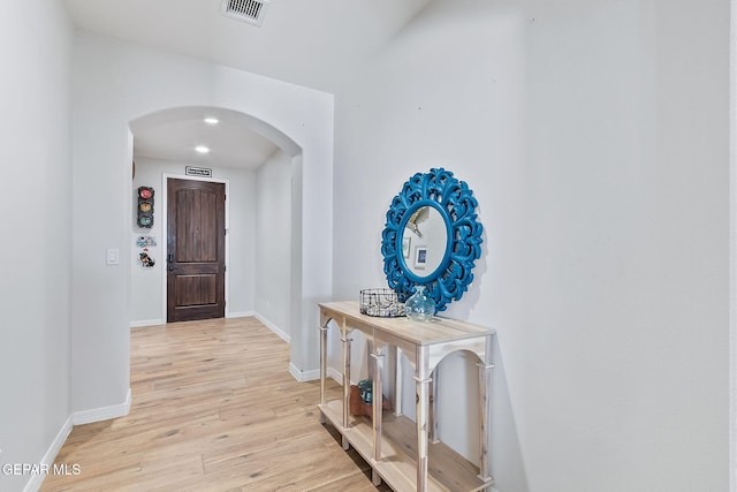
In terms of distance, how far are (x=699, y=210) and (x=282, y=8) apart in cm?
233

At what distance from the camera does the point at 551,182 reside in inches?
55.6

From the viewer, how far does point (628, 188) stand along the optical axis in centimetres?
117

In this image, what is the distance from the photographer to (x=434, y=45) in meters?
2.07

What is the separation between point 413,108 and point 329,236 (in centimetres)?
146

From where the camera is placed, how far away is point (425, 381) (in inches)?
57.4

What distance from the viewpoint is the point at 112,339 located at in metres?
2.44

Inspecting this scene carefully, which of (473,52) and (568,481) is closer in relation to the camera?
(568,481)

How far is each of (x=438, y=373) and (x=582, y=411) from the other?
782mm

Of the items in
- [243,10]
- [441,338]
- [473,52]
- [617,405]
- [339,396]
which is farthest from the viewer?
[339,396]

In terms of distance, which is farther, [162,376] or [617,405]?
[162,376]

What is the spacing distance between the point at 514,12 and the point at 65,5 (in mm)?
2573

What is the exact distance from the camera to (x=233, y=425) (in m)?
2.35

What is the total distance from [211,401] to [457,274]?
2.22m

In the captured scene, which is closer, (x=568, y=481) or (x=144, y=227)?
(x=568, y=481)

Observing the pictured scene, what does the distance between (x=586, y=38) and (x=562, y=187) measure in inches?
21.9

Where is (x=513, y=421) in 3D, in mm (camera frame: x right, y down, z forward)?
(646, 782, 1528)

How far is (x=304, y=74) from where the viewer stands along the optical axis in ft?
9.51

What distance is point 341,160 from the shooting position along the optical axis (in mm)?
3115

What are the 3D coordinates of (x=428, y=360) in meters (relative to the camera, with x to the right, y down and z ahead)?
(0.26, 0.49, 1.48)

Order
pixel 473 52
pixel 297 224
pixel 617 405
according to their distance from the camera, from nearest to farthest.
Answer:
pixel 617 405, pixel 473 52, pixel 297 224

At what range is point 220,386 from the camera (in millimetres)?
2980

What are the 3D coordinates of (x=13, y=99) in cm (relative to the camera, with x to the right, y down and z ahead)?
(-150, -62, 144)
